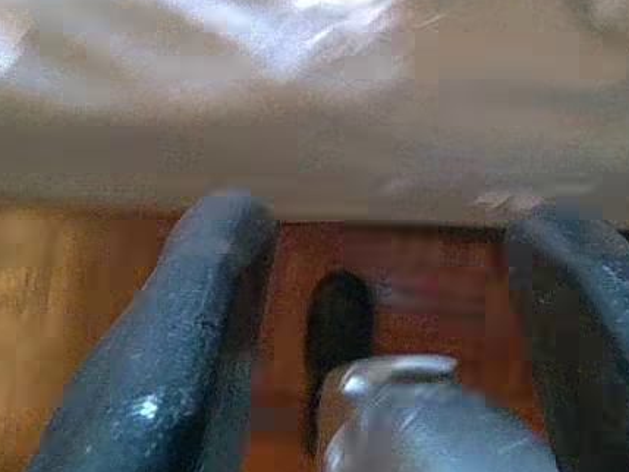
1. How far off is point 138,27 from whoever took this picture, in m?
It's about 0.231 m away.
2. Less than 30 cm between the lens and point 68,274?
nope
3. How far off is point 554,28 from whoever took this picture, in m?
I'd estimate 0.219 m.
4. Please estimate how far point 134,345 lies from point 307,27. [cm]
My estimate is 18.7 cm.
